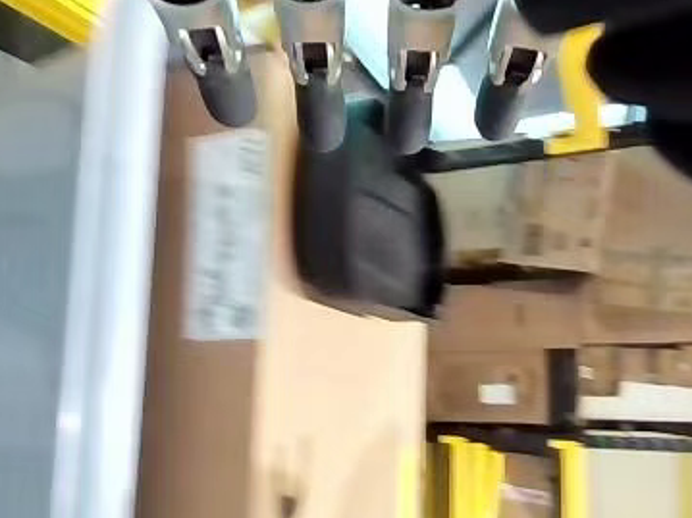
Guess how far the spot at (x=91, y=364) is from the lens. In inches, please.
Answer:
11.9 in.
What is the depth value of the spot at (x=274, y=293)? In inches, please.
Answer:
12.5 in.
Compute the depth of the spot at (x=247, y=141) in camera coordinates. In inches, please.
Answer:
13.0 in.
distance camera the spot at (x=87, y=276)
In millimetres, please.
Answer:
316 mm.
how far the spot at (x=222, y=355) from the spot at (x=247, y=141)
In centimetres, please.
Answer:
11.4 cm.
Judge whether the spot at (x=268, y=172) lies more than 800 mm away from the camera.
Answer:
No.
